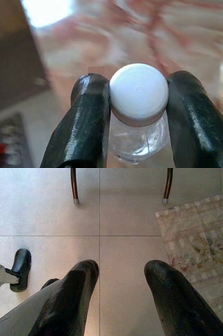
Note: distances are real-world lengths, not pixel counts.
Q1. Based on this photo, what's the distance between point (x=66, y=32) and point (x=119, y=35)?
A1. about 7.7 centimeters

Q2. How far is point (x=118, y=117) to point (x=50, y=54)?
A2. about 21.8 centimeters

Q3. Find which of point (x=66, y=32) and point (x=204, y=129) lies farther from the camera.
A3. point (x=66, y=32)

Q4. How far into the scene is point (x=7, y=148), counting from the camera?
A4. about 98.9 centimeters

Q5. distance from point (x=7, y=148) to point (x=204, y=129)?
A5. about 108.5 centimeters

